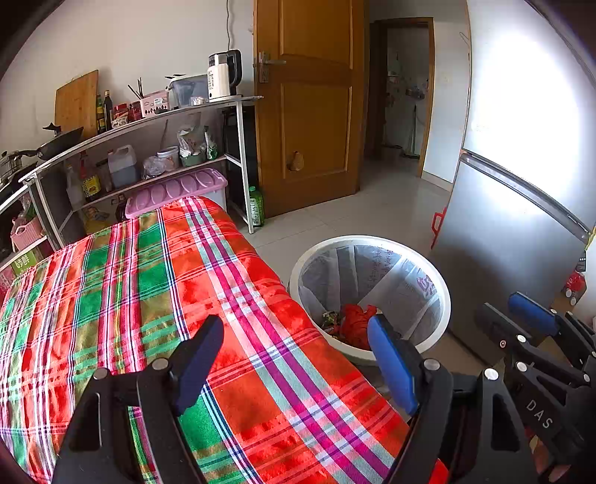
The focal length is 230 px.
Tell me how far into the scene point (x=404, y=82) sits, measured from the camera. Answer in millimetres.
It's about 2313 mm away.
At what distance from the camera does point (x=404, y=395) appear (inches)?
Maybe 2.5 in.
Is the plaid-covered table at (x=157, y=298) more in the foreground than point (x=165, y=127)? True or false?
true
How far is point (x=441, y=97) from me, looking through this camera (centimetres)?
Its depth is about 150.5 cm.
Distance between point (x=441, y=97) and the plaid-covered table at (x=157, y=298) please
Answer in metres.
Roughly 2.626 m in a straight line.
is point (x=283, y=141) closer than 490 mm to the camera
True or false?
false
